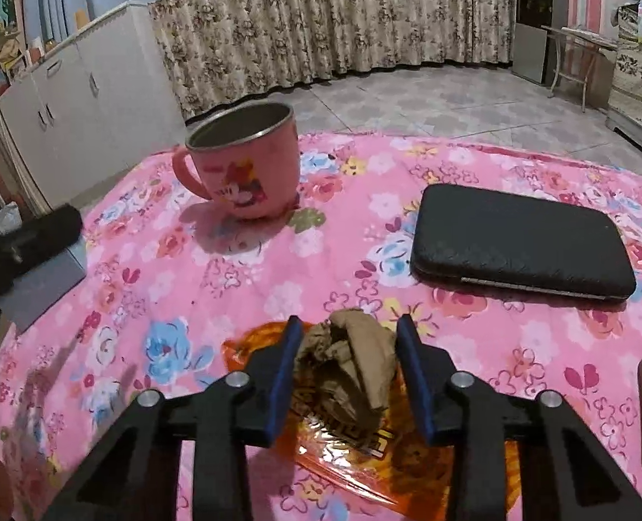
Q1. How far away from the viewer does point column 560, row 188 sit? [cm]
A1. Maybe 18.8 cm.

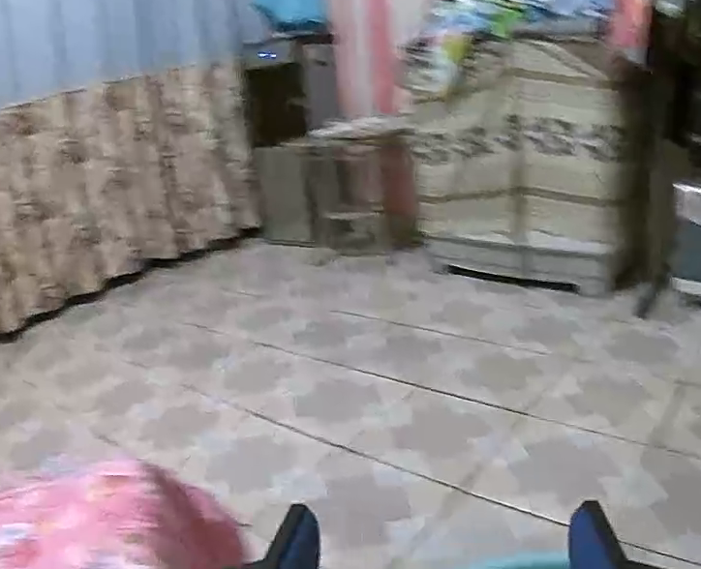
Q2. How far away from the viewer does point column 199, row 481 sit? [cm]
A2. Maybe 123.3 cm.

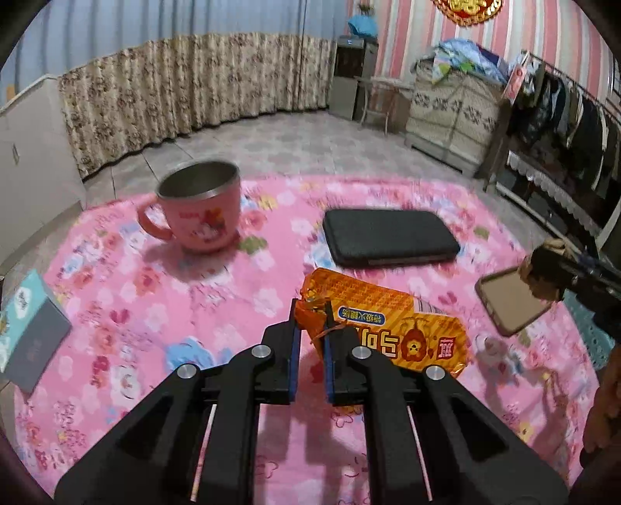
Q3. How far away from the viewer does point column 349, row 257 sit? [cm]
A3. Maybe 21.5 cm.

